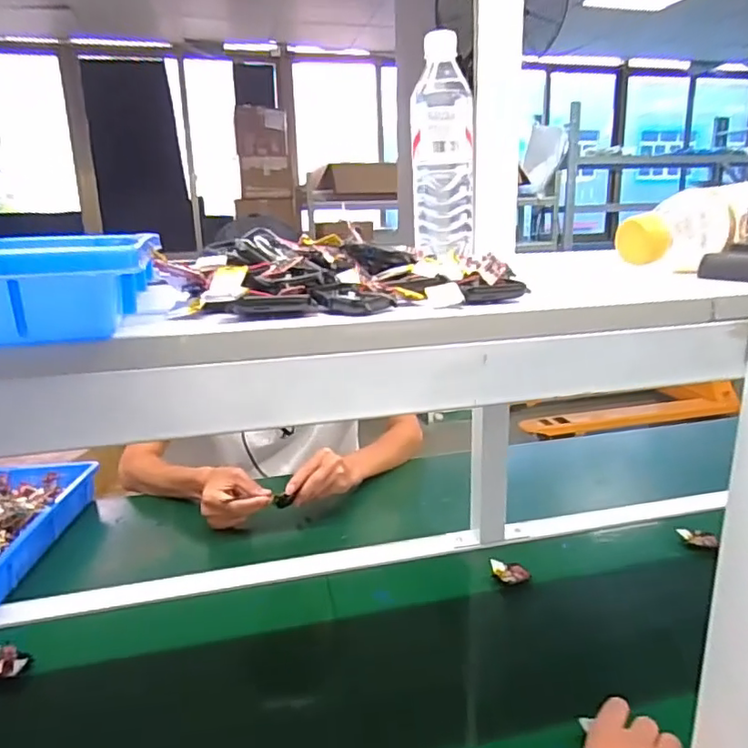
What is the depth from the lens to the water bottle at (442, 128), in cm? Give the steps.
Edges: (442, 29), (442, 254)
Real size across the line of sight ≈ 22.9 cm
Size in pixels = 254 - 29 = 225 px
Focal length ≈ 580 px
Distance from the camera = focal length × real size / size in pixels = 580 × 22.9 / 225 = 59.0 cm
